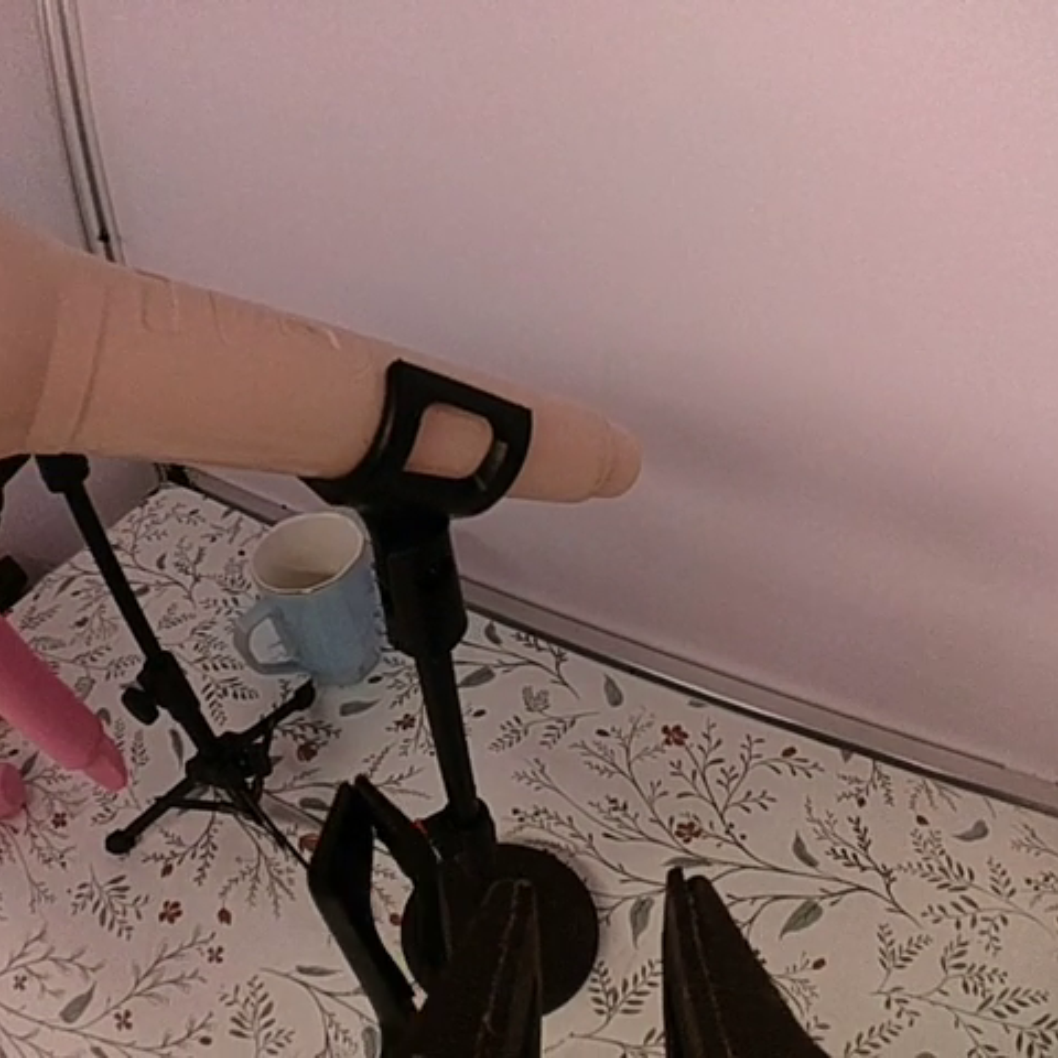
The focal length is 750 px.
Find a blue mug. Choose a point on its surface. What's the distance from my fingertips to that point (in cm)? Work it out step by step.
Where the fingertips would meet: at (599, 909), depth ≈ 9.3 cm
Blue mug: at (314, 633), depth ≈ 47.4 cm
Forward = object depth - fingertip depth = 47.4 - 9.3 = 38.1 cm
Right of the fingertips ≈ -18.4 cm
Down from the fingertips ≈ 2.0 cm
Distance = √(forward² + right² + down²) = √(38.1² + (-18.4)² + 2.0²) = 42.4 cm
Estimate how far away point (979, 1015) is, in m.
0.33
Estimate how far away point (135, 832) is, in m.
0.40
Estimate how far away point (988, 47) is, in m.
0.26
